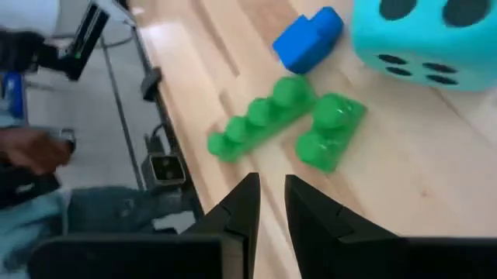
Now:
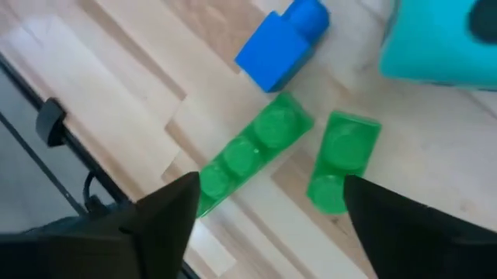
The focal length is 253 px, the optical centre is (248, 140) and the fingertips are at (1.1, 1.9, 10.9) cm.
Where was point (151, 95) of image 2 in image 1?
[217, 72]
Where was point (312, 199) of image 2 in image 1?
[297, 148]
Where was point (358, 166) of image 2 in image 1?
[334, 124]
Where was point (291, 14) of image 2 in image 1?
[316, 19]
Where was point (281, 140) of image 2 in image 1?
[287, 102]
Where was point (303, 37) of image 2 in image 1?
[319, 34]
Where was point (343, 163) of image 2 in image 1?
[326, 121]
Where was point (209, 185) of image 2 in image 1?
[231, 130]
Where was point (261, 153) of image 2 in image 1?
[272, 110]
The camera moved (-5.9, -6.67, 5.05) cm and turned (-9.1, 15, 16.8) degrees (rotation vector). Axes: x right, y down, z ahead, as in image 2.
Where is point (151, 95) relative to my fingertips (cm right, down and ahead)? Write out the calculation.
Same point in image 1: (217, 72)
Lens distortion: small
Corrected for the turn = (217, 72) rotated by (9.1, -15, -16.8) degrees = (115, 44)
Parallax in y = 44 − 95 = -51 px
Pixels from centre = 44 − 140 = -96 px
Depth = (focal length × move down − pixels from centre × move ahead) / parallax = (253 × (-6.67) − (-96) × 5.05) / (-51) = (-1687.51 − (-484.8)) / (-51) = -1202.71 / (-51) = 23.6 cm
Right of the camera = (x − centre x) × depth / focal length = (151 − 248) × 23.6 / 253 = -9.0 cm
Down from the camera = (y − centre y) × depth / focal length = (95 − 140) × 23.6 / 253 = -4.2 cm
Offset = (right, down, depth) − fingertips = (-9.0, -4.2, 23.6) − (1.1, 1.9, 10.9) = (-10.1, -6.1, 12.7) cm
Between the fingers? no
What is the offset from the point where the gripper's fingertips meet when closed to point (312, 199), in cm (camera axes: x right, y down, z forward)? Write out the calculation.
Same point in image 1: (297, 148)
Lens distortion: small
Corrected for the turn = (297, 148) rotated by (9.1, -15, -16.8) degrees = (225, 103)
Parallax in y = 103 − 199 = -96 px
Pixels from centre = 103 − 140 = -37 px
Depth = (focal length × move down − pixels from centre × move ahead) / parallax = (253 × (-6.67) − (-37) × 5.05) / (-96) = (-1687.51 − (-186.85)) / (-96) = -1500.66 / (-96) = 15.6 cm
Right of the camera = (x − centre x) × depth / focal length = (312 − 248) × 15.6 / 253 = 3.9 cm
Down from the camera = (y − centre y) × depth / focal length = (199 − 140) × 15.6 / 253 = 3.6 cm
Offset = (right, down, depth) − fingertips = (3.9, 3.6, 15.6) − (1.1, 1.9, 10.9) = (2.8, 1.7, 4.7) cm
Between the fingers? no
